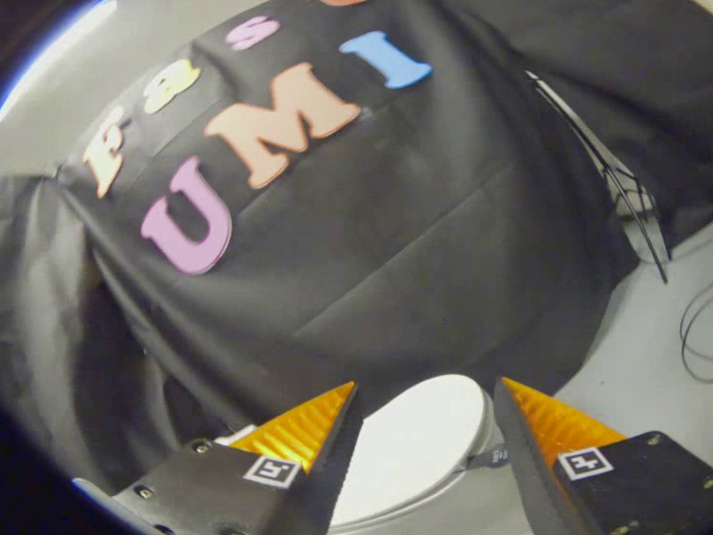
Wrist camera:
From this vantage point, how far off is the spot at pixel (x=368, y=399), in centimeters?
82.6
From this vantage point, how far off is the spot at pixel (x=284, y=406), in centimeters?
85.1
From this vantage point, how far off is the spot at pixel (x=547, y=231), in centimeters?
74.1
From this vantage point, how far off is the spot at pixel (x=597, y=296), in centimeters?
75.7
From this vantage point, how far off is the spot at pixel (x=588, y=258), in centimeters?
75.0
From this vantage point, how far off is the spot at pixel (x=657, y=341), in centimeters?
51.7
